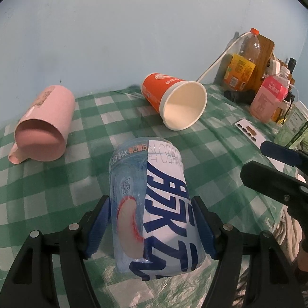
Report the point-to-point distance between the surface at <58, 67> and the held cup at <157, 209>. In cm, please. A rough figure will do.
29
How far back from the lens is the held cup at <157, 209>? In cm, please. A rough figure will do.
9
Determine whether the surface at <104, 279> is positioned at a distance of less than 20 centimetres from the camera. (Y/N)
Y
